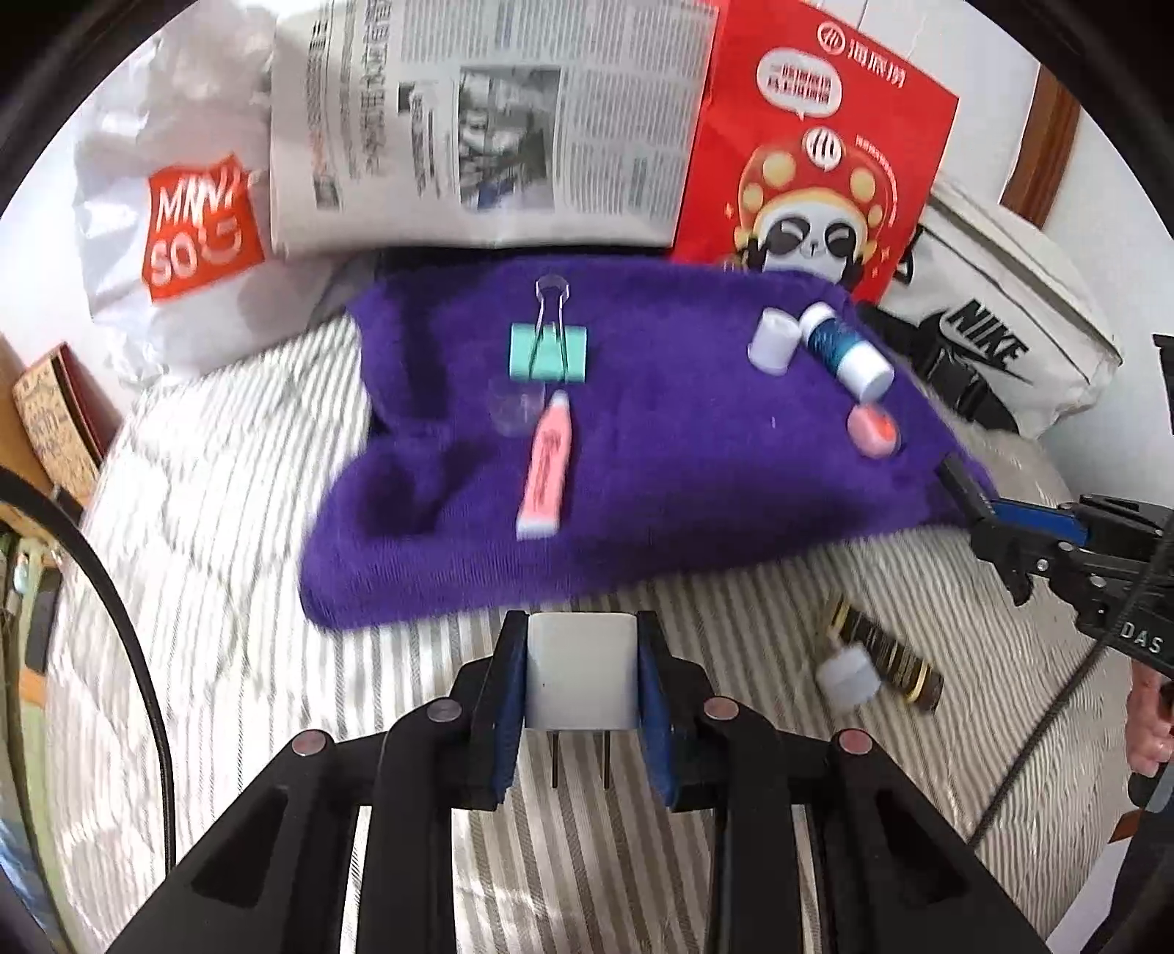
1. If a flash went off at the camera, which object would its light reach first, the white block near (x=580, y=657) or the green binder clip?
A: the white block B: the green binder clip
A
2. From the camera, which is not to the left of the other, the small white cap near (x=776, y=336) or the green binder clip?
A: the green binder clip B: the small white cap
B
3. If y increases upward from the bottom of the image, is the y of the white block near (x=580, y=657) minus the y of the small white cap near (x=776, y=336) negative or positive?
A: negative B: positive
A
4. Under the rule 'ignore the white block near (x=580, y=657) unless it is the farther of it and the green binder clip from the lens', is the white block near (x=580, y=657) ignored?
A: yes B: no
A
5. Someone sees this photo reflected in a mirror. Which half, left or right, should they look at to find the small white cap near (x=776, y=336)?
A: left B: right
A
